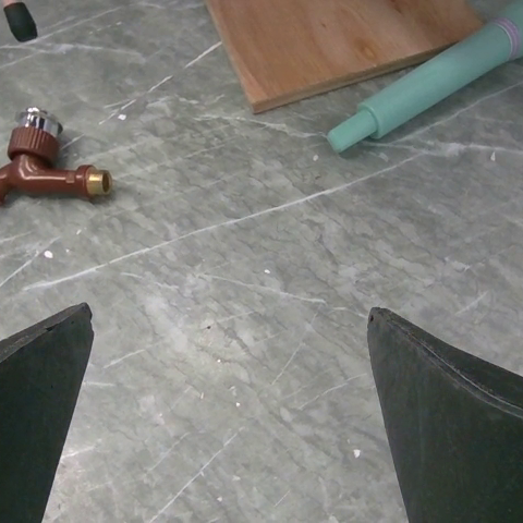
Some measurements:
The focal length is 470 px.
- How is the mint-green microphone positioned relative to the camera? Give its x, y, z in centimetres, where the axes are x right, y down, z forward.
= (10.5, -11.3, 36.7)
